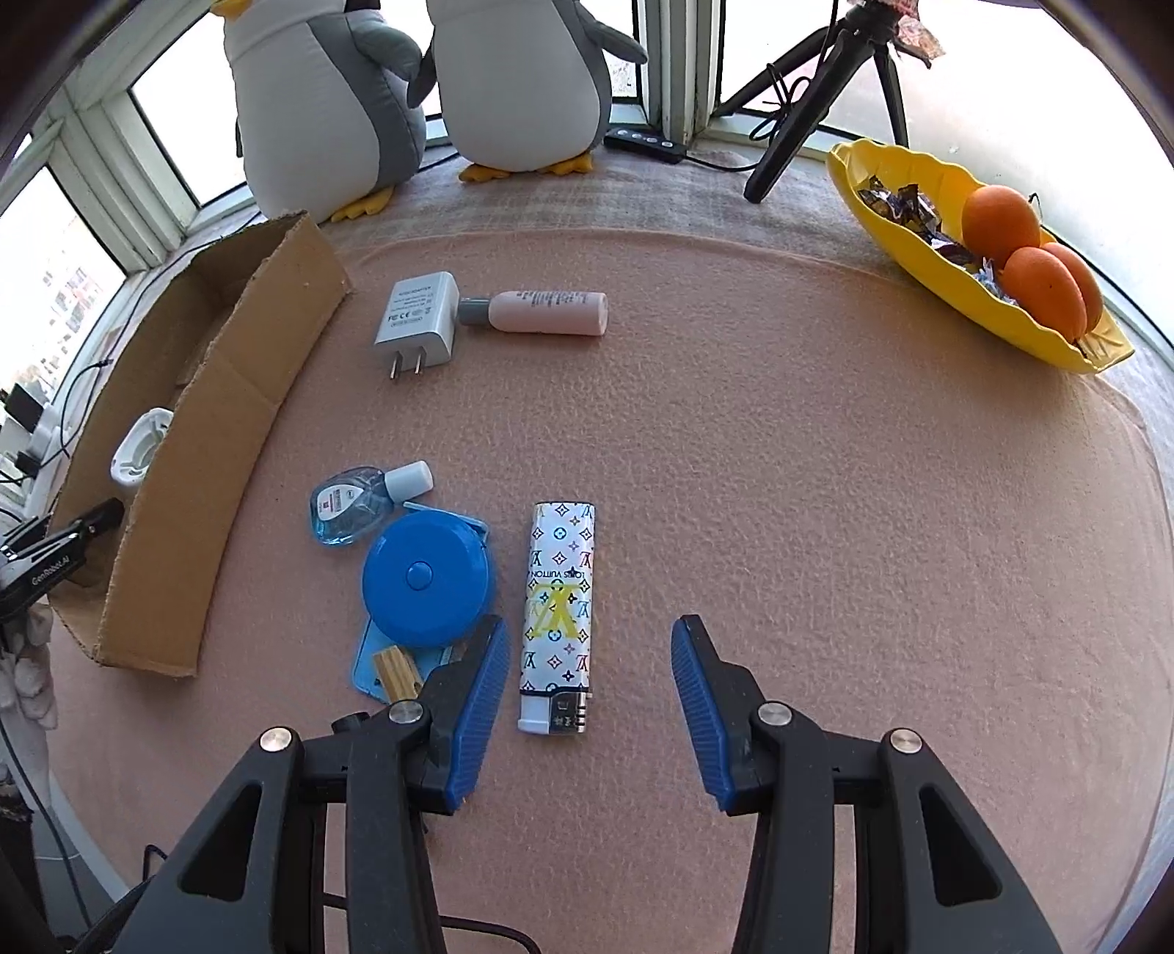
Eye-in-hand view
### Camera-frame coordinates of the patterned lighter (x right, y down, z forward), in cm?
(-1.1, 3.5, 14.8)

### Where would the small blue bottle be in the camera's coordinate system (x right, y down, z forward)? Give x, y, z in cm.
(-9.5, -0.3, 16.3)

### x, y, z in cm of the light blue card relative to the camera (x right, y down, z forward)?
(-8.5, 5.7, 15.3)

